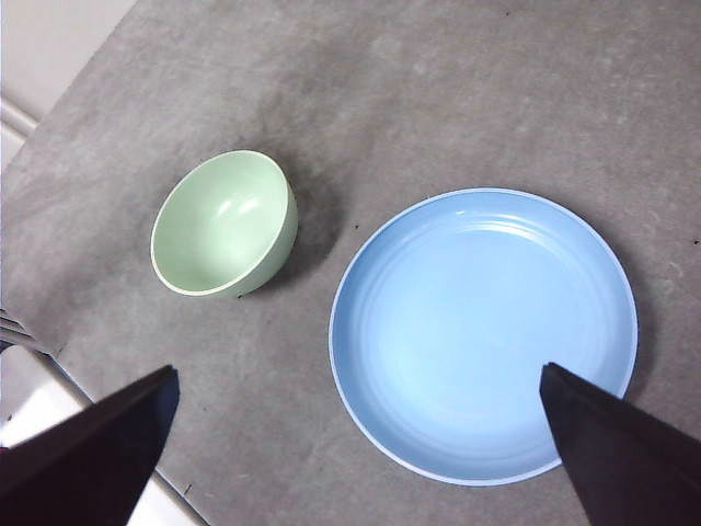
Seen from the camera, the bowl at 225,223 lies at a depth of 0.468 m.
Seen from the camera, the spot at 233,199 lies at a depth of 0.467 m.
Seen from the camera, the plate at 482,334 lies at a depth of 0.340 m.
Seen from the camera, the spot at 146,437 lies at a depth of 0.107 m.
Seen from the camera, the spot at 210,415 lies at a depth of 0.403 m.
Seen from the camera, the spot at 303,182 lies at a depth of 0.467 m.
